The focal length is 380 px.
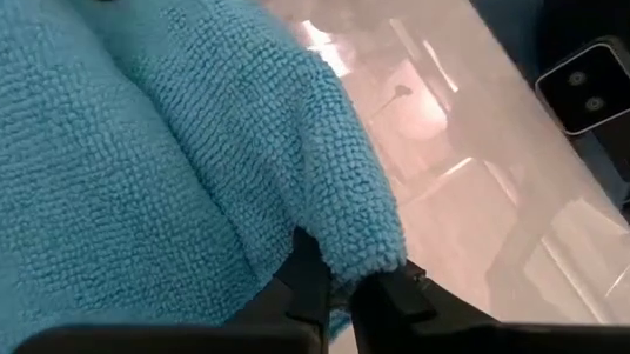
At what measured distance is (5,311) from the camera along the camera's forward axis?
0.08 metres

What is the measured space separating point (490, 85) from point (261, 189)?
181 mm

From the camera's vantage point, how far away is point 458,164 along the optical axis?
0.594ft

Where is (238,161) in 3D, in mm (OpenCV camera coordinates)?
(-22, -4, 107)

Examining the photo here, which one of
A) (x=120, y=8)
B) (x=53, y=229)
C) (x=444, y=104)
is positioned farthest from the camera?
(x=444, y=104)

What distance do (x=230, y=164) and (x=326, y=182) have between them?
31mm

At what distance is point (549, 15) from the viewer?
84.7 cm

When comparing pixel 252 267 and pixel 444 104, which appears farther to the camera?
pixel 444 104

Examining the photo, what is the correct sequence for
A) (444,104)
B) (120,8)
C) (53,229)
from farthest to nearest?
(444,104)
(120,8)
(53,229)

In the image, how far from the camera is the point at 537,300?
169 mm

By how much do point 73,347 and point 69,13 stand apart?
0.12 metres

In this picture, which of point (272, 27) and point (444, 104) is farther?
point (444, 104)

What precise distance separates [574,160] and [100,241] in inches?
10.38

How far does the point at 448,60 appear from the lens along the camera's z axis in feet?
0.71

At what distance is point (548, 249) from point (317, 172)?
154 millimetres

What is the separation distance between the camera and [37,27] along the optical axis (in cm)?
10.3

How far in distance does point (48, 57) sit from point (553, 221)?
0.749 ft

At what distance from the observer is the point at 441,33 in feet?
0.74

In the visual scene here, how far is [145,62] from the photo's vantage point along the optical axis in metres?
0.12

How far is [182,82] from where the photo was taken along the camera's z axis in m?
0.11

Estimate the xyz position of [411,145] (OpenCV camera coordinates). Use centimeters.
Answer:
(4.3, -1.4, 17.0)

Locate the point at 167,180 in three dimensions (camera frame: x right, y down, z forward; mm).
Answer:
(-41, 1, 105)
